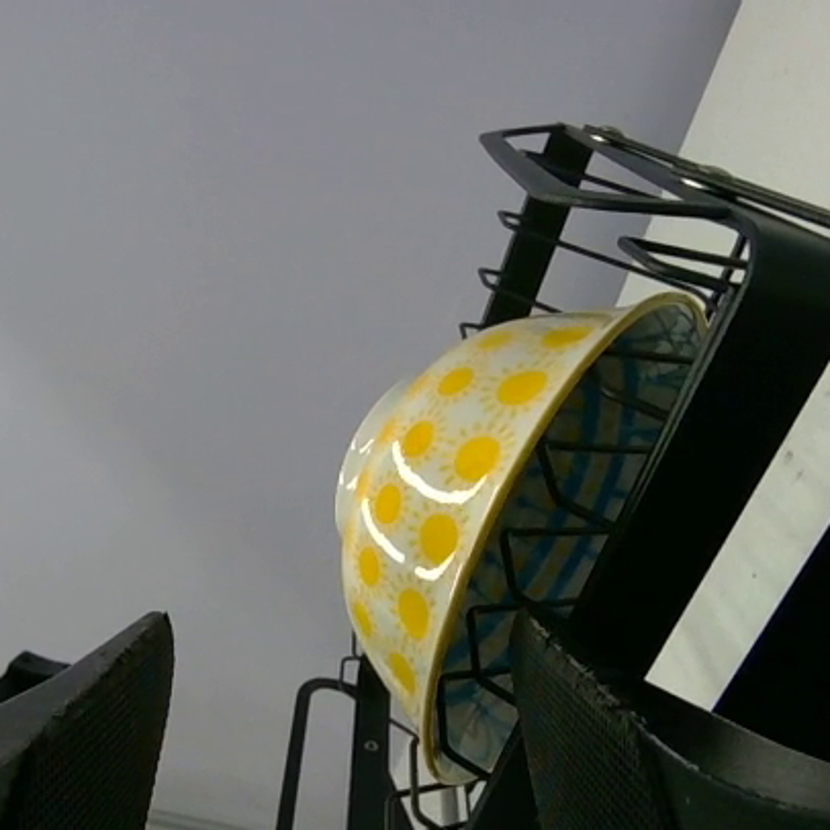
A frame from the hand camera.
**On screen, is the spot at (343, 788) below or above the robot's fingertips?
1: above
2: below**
2

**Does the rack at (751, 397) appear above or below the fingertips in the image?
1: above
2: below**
1

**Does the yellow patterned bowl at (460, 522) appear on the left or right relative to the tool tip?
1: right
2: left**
1

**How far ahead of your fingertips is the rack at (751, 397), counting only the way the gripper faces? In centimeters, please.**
1.3 cm

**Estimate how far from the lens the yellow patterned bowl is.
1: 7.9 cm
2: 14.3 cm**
2

